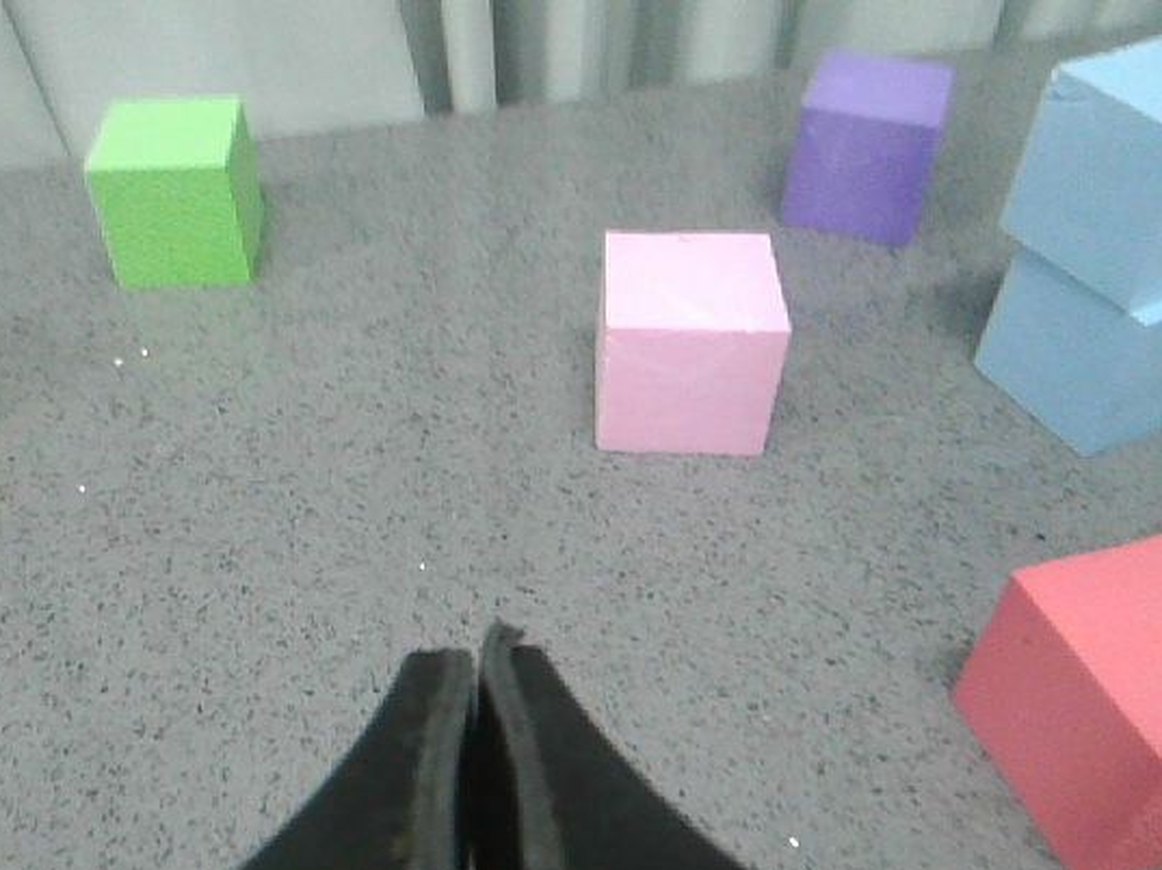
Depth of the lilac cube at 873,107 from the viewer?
468 mm.
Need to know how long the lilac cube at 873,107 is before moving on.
82 mm.
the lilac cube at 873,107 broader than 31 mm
Yes.
